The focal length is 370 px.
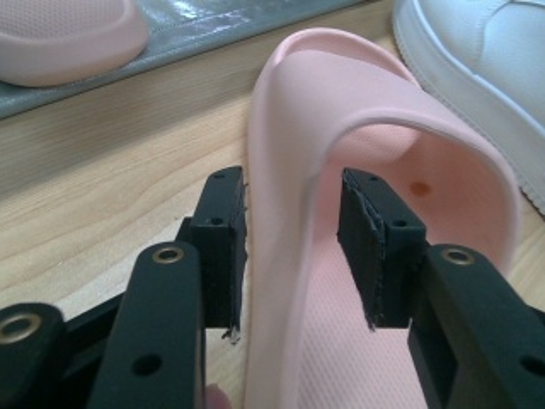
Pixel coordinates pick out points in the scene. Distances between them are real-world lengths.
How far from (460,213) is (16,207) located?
0.194 m

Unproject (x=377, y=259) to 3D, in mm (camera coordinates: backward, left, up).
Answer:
(-84, -24, -13)

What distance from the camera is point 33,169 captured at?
0.553 feet

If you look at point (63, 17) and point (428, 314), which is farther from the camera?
point (63, 17)

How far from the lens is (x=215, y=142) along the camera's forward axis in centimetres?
20.1

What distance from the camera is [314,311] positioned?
0.162 metres

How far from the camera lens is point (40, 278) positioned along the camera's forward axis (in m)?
0.144

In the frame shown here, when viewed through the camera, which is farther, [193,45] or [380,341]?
[193,45]

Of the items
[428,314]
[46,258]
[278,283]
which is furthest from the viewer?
[46,258]

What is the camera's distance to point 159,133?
19.5 centimetres

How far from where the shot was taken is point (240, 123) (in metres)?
0.212

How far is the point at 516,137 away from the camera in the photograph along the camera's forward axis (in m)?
0.223

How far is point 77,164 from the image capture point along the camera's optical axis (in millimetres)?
175

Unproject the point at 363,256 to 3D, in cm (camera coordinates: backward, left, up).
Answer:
(-9.4, -2.3, -1.3)

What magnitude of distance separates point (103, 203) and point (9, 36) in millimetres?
84

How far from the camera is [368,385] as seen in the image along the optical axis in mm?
150

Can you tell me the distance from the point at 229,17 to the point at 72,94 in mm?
124

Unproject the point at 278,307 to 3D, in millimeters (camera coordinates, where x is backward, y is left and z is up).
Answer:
(-114, -2, -32)

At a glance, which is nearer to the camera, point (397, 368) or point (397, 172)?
point (397, 368)

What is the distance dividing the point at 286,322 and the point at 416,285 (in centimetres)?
4.0

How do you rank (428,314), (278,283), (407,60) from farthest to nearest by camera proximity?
(407,60)
(278,283)
(428,314)

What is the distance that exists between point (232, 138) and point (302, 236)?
11.3 centimetres

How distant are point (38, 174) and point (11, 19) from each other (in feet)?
0.234
